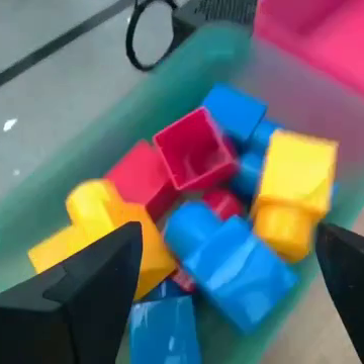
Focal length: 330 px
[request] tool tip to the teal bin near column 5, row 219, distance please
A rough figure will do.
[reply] 0.11 m.
